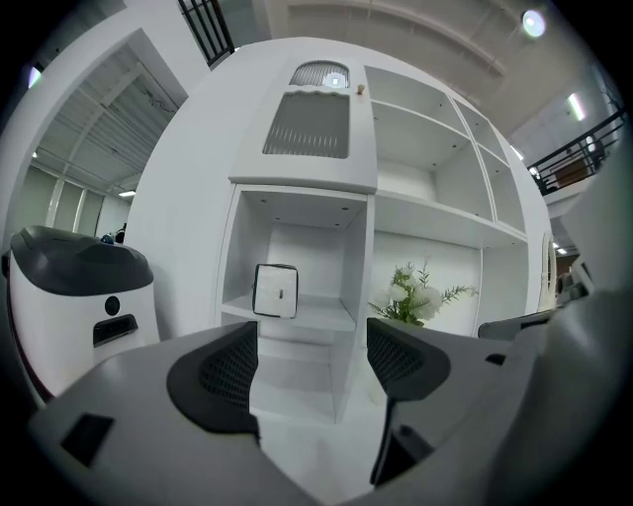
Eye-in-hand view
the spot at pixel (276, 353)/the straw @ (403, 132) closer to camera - No straw in view.
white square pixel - (277, 291)
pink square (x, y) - Not in frame.
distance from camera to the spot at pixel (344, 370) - 257 mm.
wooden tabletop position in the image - Wooden tabletop not found.
